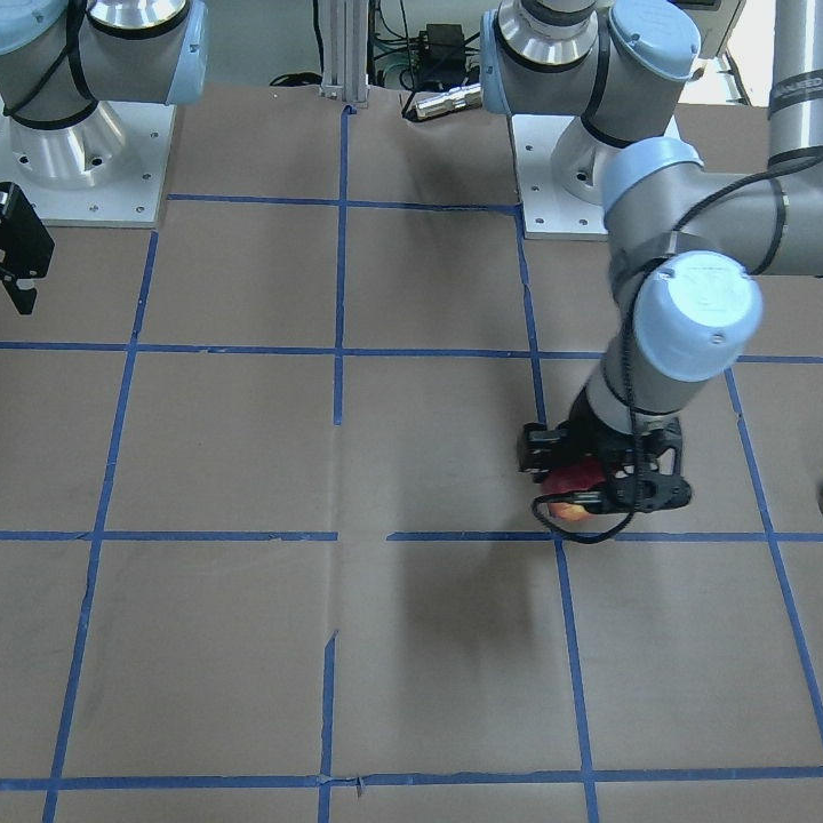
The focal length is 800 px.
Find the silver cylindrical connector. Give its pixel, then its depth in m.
(458, 100), 1.177 m
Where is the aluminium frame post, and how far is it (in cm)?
(344, 22), 108.7 cm
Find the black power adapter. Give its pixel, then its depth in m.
(442, 47), 2.229 m
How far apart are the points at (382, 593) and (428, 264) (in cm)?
44.4
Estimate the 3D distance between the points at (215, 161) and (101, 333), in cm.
31.7
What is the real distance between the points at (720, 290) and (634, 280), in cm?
6.4
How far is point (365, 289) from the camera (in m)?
1.02
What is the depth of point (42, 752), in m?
0.73
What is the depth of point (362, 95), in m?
1.19
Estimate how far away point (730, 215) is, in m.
0.57
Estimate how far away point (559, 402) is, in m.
0.95
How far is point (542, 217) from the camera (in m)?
1.08
